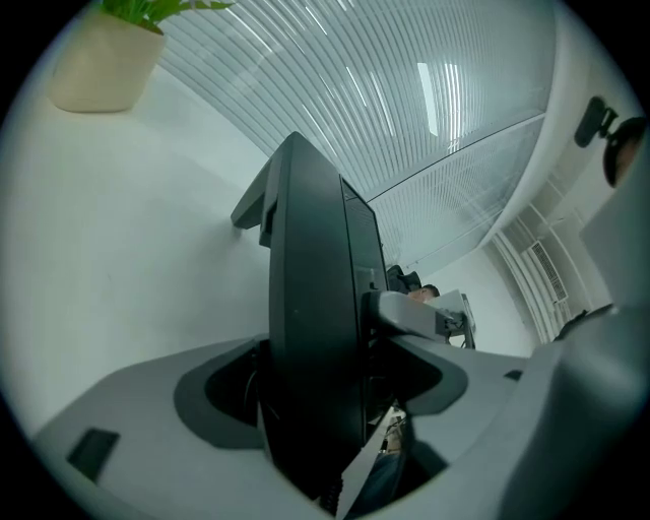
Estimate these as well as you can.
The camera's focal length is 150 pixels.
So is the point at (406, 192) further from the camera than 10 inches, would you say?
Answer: yes
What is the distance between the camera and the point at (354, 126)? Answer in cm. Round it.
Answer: 34 centimetres
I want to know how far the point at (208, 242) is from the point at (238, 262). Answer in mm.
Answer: 37 millimetres
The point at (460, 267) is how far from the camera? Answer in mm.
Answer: 2026 millimetres
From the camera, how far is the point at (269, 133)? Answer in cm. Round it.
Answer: 31 centimetres
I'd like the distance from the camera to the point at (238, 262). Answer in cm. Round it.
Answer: 15 centimetres
